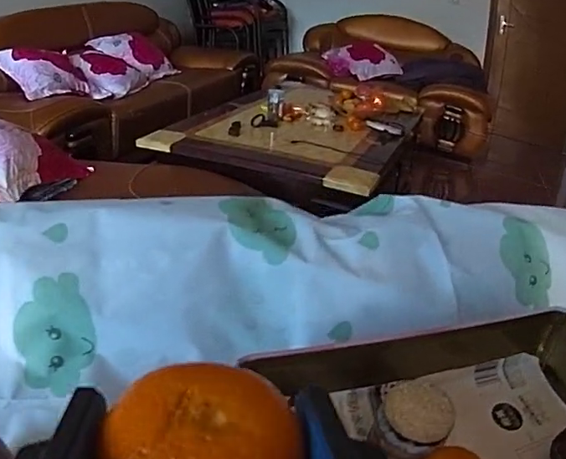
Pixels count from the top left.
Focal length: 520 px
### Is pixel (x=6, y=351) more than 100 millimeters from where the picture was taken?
Yes.

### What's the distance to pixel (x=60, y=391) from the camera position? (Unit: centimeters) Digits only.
22.2

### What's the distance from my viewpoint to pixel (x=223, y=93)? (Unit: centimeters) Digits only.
313.9

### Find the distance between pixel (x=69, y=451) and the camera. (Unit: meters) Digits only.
0.084

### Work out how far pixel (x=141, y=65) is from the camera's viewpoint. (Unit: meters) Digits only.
2.768

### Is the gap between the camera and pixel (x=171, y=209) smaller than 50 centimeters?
Yes.

